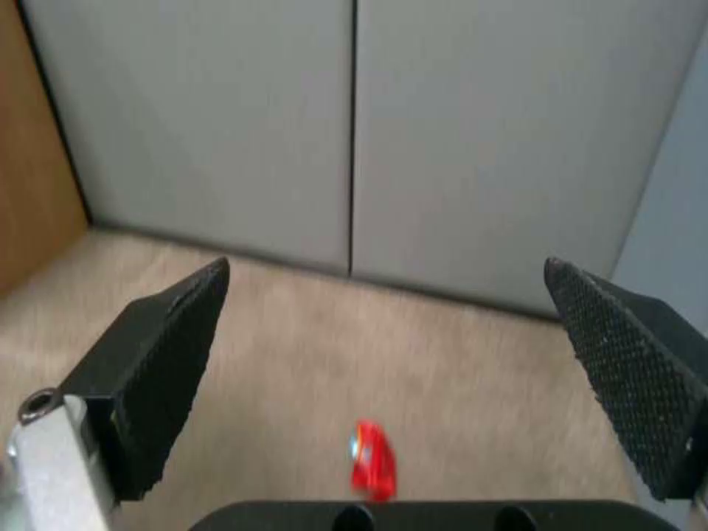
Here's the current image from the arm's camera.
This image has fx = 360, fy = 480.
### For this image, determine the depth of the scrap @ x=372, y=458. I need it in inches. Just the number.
16.7

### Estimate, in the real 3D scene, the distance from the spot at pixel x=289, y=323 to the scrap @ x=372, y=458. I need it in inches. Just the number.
8.7

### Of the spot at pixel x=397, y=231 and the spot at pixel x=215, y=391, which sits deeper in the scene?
spot at pixel x=397, y=231

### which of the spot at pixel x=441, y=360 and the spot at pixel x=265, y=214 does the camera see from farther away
spot at pixel x=265, y=214

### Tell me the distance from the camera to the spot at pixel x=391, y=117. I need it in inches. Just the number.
19.7

